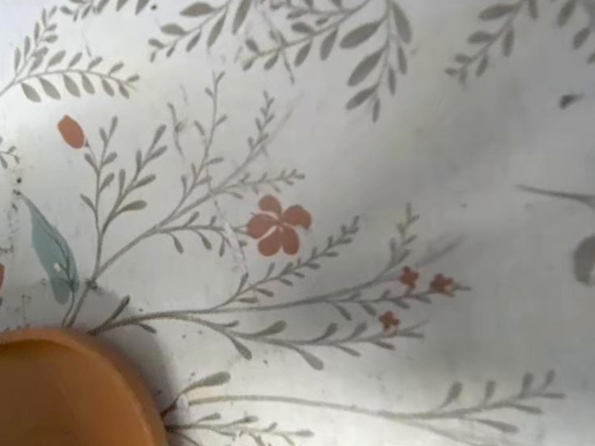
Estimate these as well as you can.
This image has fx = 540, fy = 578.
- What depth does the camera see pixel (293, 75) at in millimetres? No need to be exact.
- 130 mm.
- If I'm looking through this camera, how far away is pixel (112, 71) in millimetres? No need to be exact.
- 141 mm.
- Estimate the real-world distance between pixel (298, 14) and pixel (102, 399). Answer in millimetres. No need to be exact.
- 106 mm.
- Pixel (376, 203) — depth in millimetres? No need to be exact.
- 126 mm.
